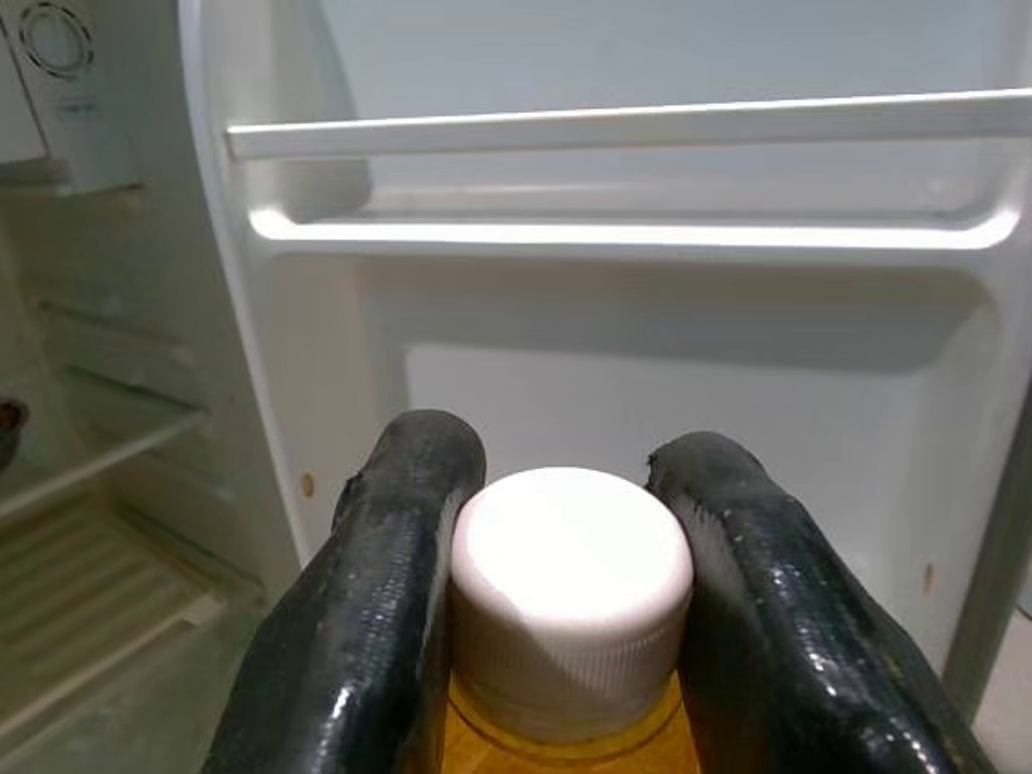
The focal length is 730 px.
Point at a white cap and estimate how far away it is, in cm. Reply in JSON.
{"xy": [569, 562], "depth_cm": 7.6}
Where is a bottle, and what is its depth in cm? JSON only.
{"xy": [569, 762], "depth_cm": 7.9}
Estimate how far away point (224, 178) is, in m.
0.316
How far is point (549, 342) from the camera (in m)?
0.371
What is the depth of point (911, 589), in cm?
33.3
